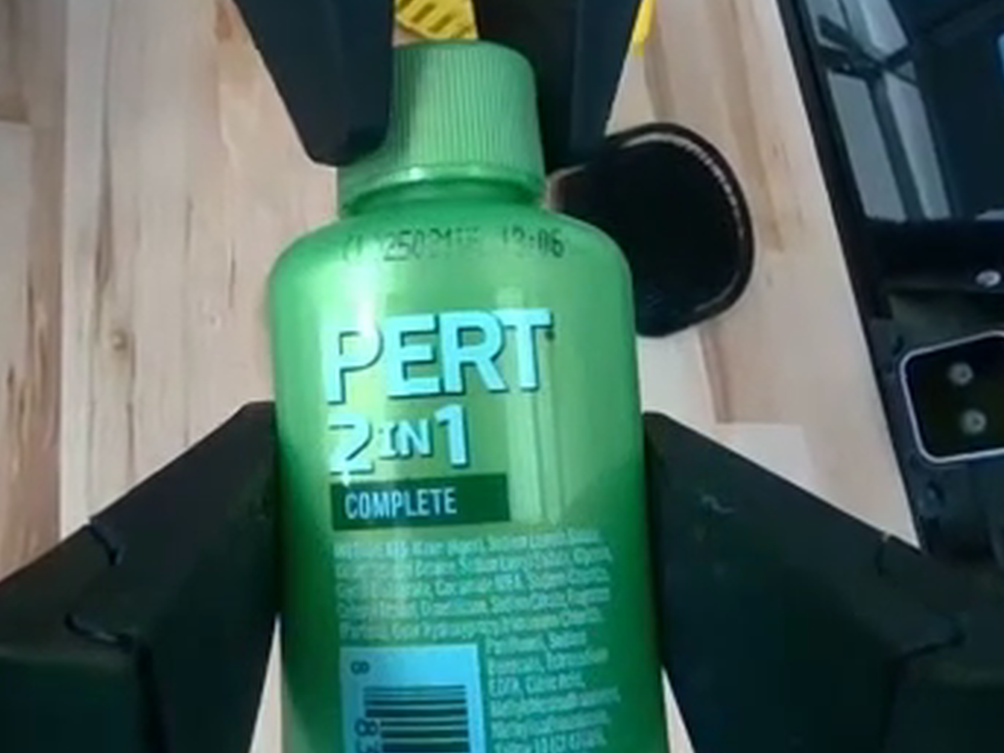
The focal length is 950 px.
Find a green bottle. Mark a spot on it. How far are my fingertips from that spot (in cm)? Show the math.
Where the fingertips would meet: pixel (457, 471), depth ≈ 11.0 cm
Green bottle: pixel (469, 613), depth ≈ 8.4 cm
Forward = object depth - fingertip depth = 8.4 - 11.0 = -2.6 cm
Right of the fingertips ≈ -0.1 cm
Down from the fingertips ≈ 0.8 cm
Distance = √(forward² + right² + down²) = √((-2.6)² + (-0.1)² + 0.8²) = 2.7 cm
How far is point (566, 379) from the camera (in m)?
0.089
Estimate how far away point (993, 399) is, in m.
0.339
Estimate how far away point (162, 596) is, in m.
0.065
